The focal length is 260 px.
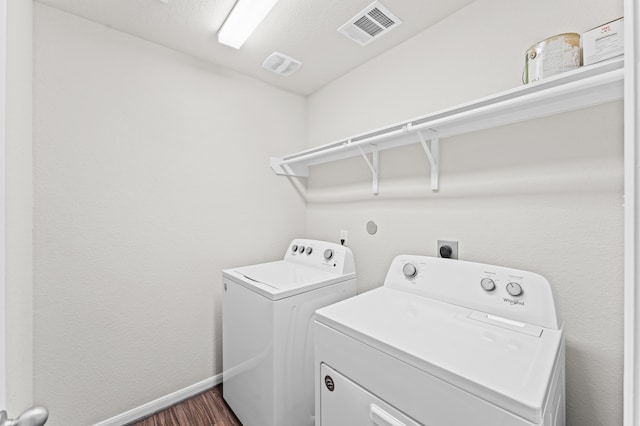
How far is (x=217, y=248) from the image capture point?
193cm

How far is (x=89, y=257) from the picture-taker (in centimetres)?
147

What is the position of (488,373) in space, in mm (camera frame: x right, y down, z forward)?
(447, 425, 677)

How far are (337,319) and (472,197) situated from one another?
96 cm

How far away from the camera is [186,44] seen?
1.71 metres

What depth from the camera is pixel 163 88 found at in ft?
5.63

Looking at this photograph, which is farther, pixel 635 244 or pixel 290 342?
pixel 290 342

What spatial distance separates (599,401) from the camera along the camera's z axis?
100cm

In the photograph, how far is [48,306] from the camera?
1.36 meters

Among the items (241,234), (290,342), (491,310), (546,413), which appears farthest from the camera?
(241,234)

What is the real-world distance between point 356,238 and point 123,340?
1645 millimetres

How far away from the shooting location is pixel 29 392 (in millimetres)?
1220

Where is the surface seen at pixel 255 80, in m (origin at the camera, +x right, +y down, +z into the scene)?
(-0.54, -1.11, 2.14)

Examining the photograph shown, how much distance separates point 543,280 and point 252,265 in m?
1.75

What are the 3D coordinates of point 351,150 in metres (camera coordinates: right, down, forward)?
(0.23, -0.46, 1.87)

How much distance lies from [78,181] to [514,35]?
240cm

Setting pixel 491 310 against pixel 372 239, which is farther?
pixel 372 239

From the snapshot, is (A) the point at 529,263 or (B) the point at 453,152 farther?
(B) the point at 453,152

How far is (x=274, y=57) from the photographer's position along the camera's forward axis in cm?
182

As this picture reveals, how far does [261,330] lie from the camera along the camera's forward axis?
1.40 m

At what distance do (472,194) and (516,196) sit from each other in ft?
0.63

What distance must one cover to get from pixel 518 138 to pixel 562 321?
81 centimetres

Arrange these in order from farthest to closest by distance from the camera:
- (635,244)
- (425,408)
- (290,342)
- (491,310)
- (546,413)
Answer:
(290,342) > (491,310) > (425,408) > (546,413) > (635,244)
